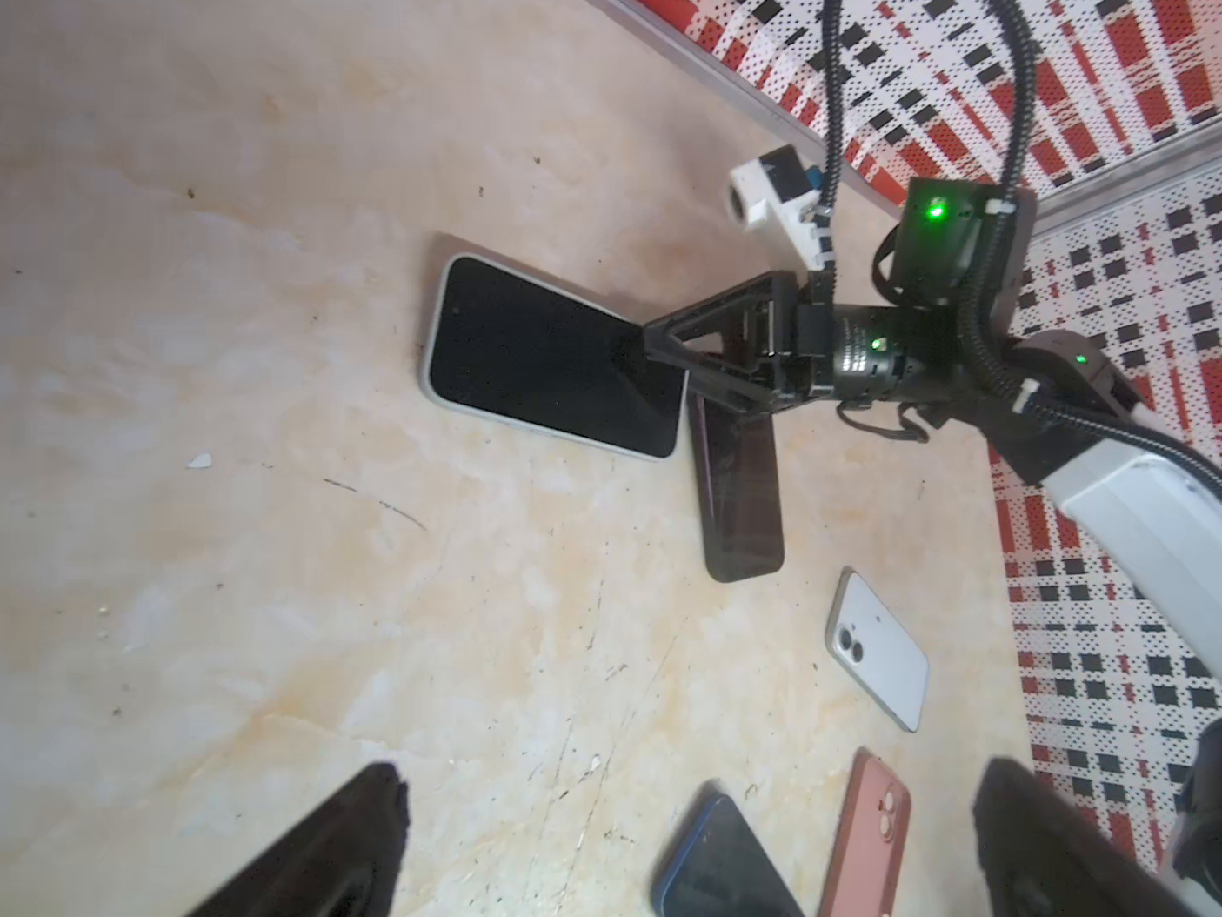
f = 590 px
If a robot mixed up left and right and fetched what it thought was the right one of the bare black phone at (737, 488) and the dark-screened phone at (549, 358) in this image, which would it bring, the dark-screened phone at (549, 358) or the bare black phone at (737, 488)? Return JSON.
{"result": "the dark-screened phone"}
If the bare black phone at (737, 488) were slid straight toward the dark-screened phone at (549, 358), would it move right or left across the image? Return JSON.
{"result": "left"}
